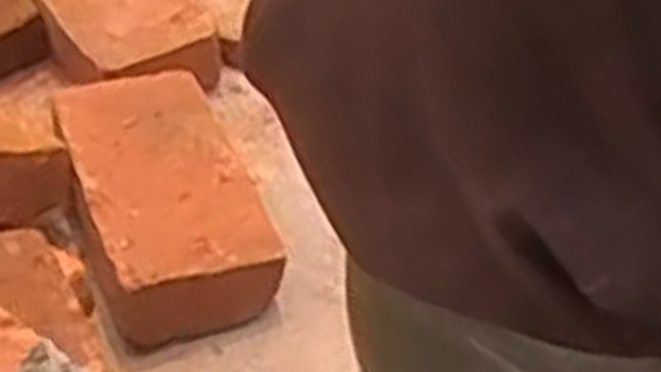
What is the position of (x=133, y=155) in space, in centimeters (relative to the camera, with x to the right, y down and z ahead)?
(-13.2, -2.0, 84.3)

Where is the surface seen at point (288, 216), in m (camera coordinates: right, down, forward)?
(-0.030, 0.021, 0.899)

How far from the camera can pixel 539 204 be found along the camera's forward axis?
30.5 centimetres

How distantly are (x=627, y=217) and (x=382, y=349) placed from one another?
15.8cm

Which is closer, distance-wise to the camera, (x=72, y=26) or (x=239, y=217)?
(x=239, y=217)

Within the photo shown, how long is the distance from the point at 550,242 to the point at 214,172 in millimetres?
537

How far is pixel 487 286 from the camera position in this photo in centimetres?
33.5

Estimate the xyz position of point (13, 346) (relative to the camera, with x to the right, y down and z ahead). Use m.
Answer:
(-0.144, 0.073, 0.576)

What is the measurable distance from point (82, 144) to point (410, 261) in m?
0.535

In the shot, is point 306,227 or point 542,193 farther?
point 306,227

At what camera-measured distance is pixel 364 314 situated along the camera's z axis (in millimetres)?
444

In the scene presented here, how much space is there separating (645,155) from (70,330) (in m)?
0.440

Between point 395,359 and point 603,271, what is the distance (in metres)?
0.140

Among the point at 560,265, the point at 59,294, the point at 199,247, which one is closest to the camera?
the point at 560,265

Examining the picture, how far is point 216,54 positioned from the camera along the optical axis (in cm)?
98.7

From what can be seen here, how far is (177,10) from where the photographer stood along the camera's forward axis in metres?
0.990

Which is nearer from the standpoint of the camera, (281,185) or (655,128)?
(655,128)

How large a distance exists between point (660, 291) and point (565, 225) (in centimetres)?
3.5

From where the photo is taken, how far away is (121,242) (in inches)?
30.36

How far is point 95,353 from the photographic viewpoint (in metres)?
0.667

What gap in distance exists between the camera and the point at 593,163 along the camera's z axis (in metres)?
0.295

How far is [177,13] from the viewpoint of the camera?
98.7 cm

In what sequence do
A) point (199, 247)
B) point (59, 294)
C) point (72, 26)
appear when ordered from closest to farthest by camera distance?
1. point (59, 294)
2. point (199, 247)
3. point (72, 26)
